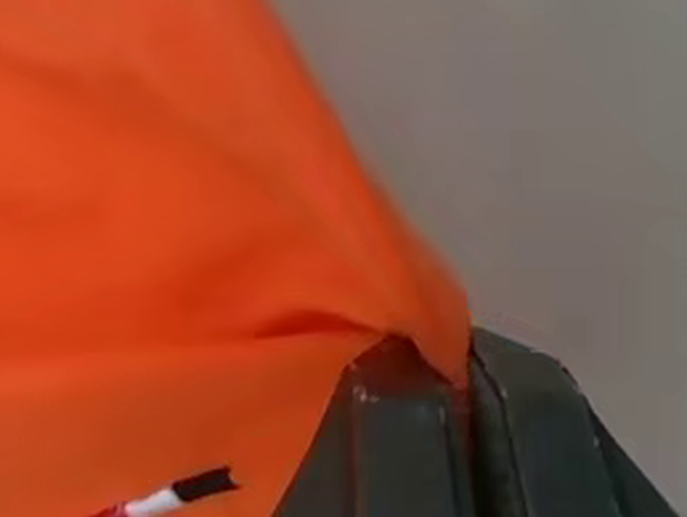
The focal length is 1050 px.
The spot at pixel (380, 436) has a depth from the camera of 7.3 centimeters.
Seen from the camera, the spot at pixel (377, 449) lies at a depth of 7.2 centimeters.
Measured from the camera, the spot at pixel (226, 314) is 11.7 centimeters away.
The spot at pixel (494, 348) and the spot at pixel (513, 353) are 0.2 centimeters apart.
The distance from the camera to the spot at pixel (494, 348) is 8.5 centimeters.
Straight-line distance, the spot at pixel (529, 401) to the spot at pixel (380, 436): 1.1 centimeters.
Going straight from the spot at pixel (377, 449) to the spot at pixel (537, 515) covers 1.2 centimeters.
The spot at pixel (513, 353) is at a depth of 8.4 centimeters.
